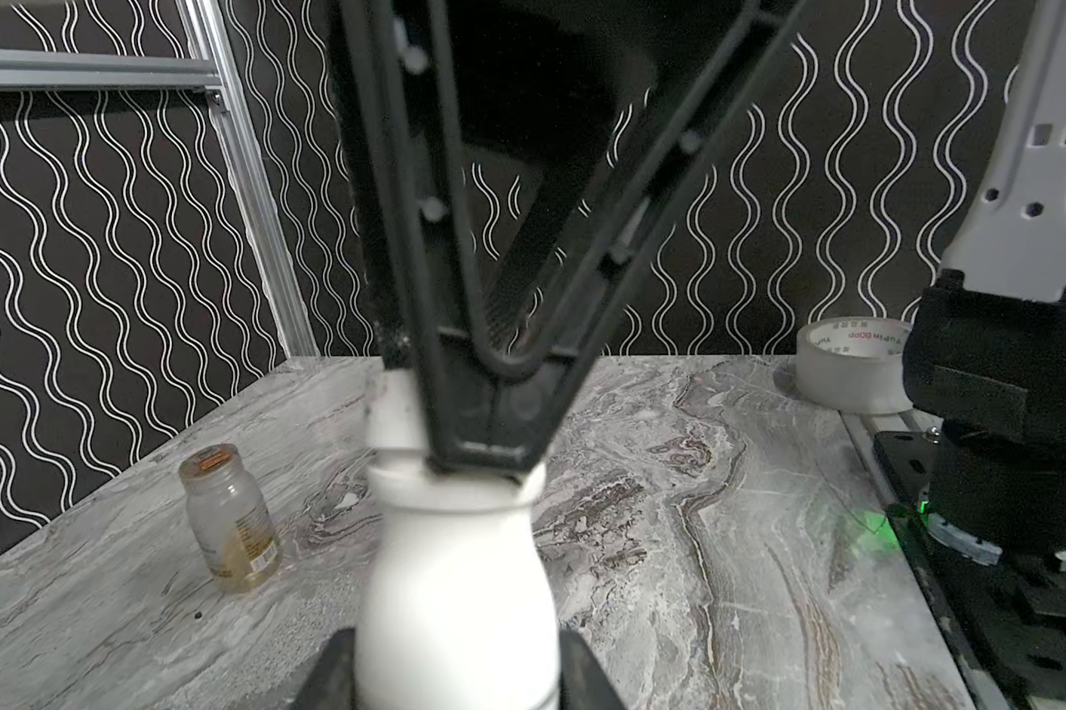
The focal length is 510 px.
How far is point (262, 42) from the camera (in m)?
0.69
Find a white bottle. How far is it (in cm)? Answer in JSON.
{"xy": [457, 650], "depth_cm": 7.1}
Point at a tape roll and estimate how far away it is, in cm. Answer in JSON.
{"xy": [840, 359], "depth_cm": 42.5}
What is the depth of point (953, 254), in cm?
25.2
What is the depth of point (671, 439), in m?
0.45
